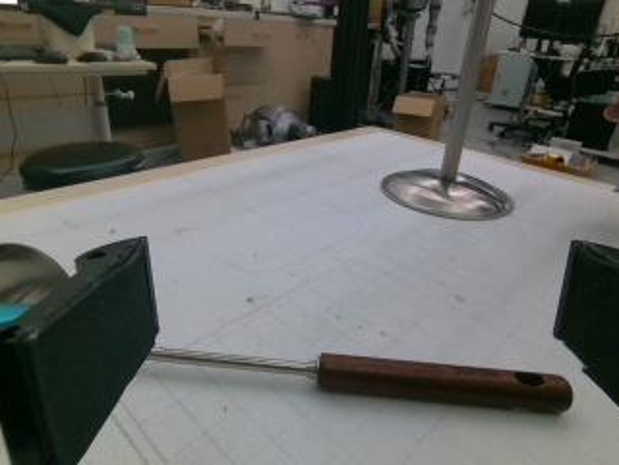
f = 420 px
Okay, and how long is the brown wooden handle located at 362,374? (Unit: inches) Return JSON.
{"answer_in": 5.0}
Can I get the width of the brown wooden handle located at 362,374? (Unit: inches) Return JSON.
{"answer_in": 0.7}
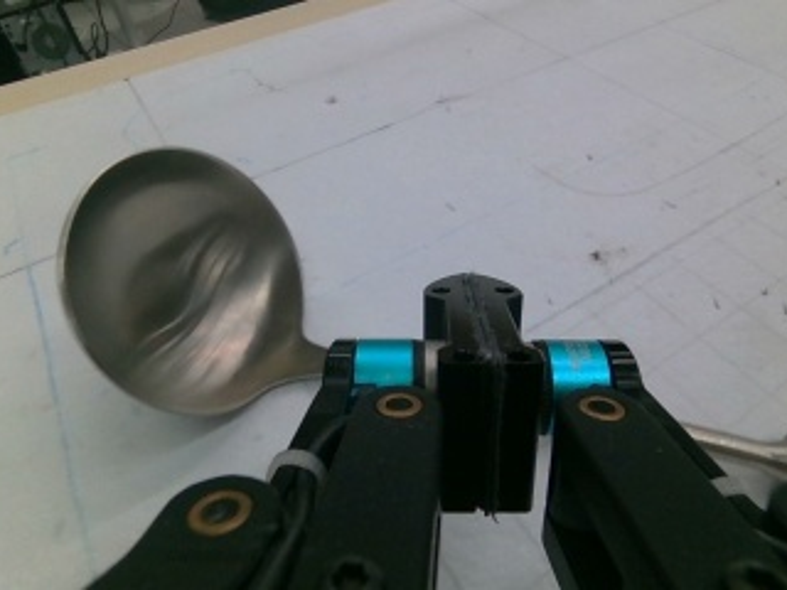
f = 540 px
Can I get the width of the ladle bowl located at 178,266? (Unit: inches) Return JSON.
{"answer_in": 2.5}
